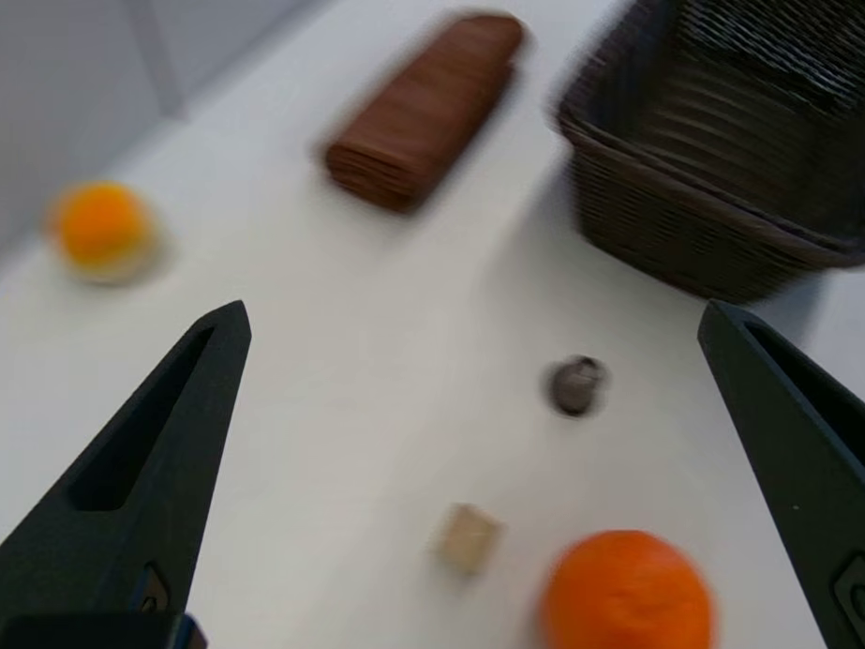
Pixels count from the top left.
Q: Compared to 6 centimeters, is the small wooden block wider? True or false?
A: False.
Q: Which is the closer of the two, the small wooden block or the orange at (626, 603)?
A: orange
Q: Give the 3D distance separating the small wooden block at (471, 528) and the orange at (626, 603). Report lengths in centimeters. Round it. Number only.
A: 8
